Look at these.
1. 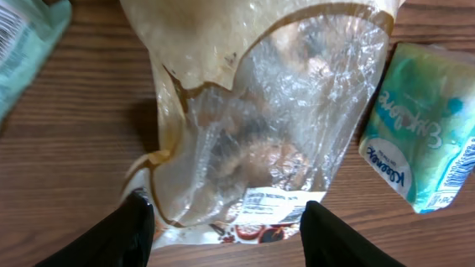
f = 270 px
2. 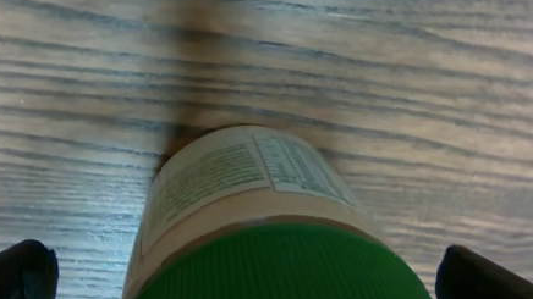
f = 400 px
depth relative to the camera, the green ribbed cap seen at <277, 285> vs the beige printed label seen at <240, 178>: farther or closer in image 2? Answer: Closer
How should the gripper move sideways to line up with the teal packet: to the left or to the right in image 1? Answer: Right
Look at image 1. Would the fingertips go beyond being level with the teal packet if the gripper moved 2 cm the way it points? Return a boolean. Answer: False
